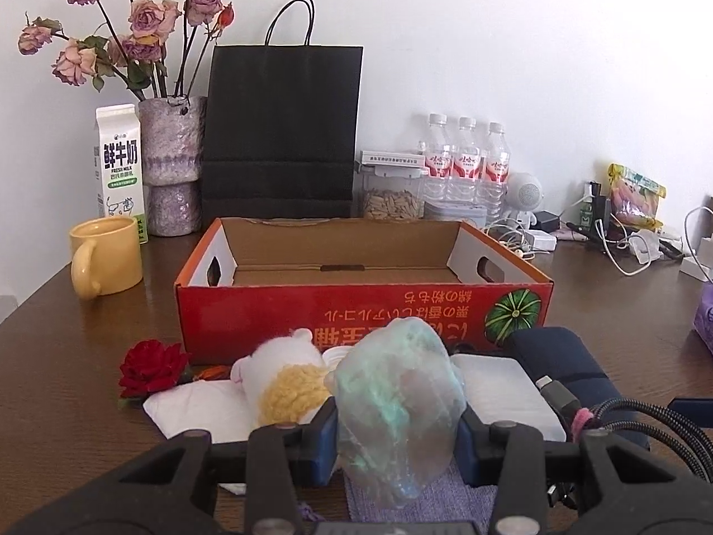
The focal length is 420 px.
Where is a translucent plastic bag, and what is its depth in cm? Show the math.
Pixel: (398, 391)
Opposite edges: (359, 342), (431, 480)
Span in the image = sqrt((431 - 359)**2 + (480 - 342)**2) = 156 px
Actual span ~ 5.1 cm
Distance = focal length * actual span / span in the image = 420 * 5.1 / 156 = 13.7 cm
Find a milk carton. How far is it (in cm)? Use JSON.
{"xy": [118, 151], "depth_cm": 50.7}
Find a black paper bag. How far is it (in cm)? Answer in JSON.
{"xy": [280, 134], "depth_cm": 61.5}
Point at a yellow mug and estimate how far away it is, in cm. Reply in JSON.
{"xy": [106, 265], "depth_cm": 39.9}
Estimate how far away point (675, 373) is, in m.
0.371
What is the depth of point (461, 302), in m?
0.349
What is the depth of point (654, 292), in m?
0.607
